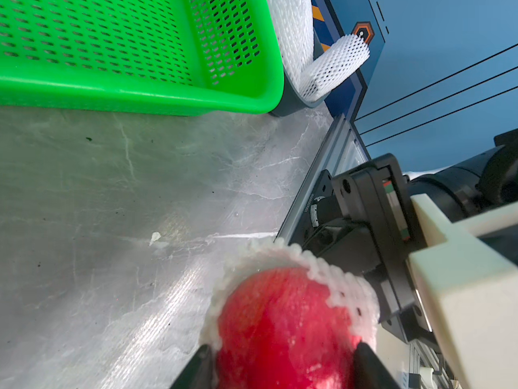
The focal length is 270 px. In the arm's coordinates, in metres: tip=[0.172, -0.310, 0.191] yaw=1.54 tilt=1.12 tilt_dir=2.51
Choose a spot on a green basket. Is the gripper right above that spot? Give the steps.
Green basket: at (144, 39)
Going straight down, the gripper lands at: (285, 358)
Gap right in the image: about -0.021 m
Gap up in the image: about 0.261 m
Image right, in the arm's axes = (cos(yaw), sin(yaw)) = (cos(1.54), sin(1.54)) = (0.031, 1.000)
Image up, in the arm's axes = (-sin(yaw), cos(yaw)) = (-1.000, 0.031)
Move = gap right * image right + gap up * image up = -0.021 * (0.031, 1.000) + 0.261 * (-1.000, 0.031) = (-0.262, -0.013) m
Target = tip + move = (0.172, -0.310) + (-0.262, -0.013) = (-0.090, -0.323) m
Length of the move = sqrt((-0.262)^2 + (-0.013)^2) = 0.262 m
Lined up (within 0.02 m)? 0.262 >= 0.02, so no
